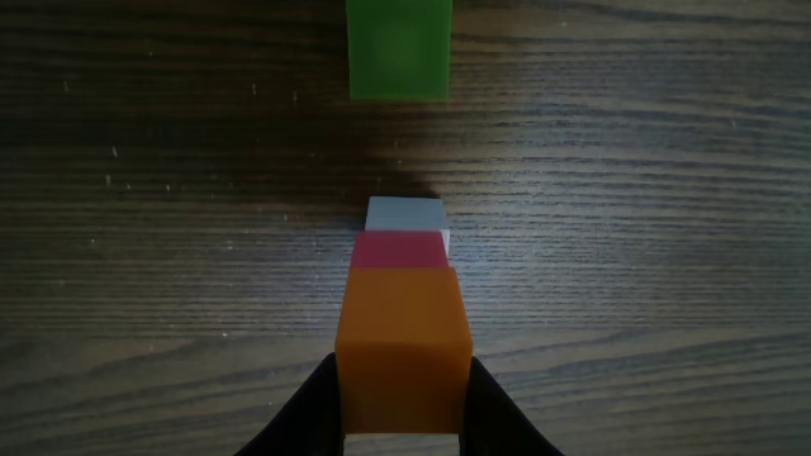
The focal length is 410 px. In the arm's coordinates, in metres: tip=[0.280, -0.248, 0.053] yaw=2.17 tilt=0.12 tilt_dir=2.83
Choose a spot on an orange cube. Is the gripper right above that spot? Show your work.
Orange cube: at (403, 335)
Going straight down, the gripper lands at: (397, 380)
Gap right in the image ≈ 0.001 m
Gap up in the image ≈ 0.019 m
Image right, in the arm's axes = (cos(yaw), sin(yaw)) = (cos(2.17), sin(2.17)) = (-0.564, 0.826)
Image up, in the arm's axes = (-sin(yaw), cos(yaw)) = (-0.826, -0.564)
Move = gap right × image right + gap up × image up = 0.001 × (-0.564, 0.826) + 0.019 × (-0.826, -0.564) = (-0.016, -0.010) m
New position = tip + move = (0.280, -0.248) + (-0.016, -0.010) = (0.264, -0.258) m
Distance to move = √((-0.016)² + (-0.010)²) = 0.019 m
Lined up (within 0.02 m)? 0.019 < 0.02, so yes
